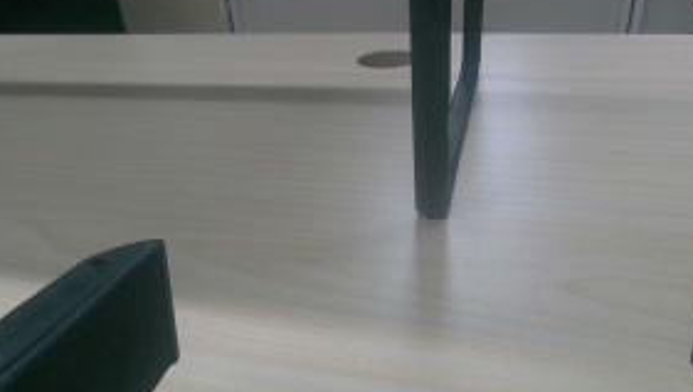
Is the surface at x=265, y=25 farther from the camera than the surface at x=565, y=28, or is it the other way around?
surface at x=265, y=25

Which is the more distant of the surface at x=146, y=3 and the surface at x=92, y=6?
surface at x=146, y=3

Say whether the surface at x=191, y=11 is located less than 3 m from the camera that shot this. Write 1 for yes and 0 for no.
1

Please estimate how far the surface at x=146, y=3 lies from the surface at x=565, y=28. Use m. Digits only.
1.27

Under 1 m from the camera, the surface at x=321, y=28? Write 1 for yes and 0 for no.
0

What distance is the surface at x=321, y=20 from the camera at? Use m. Digits only.
1.63

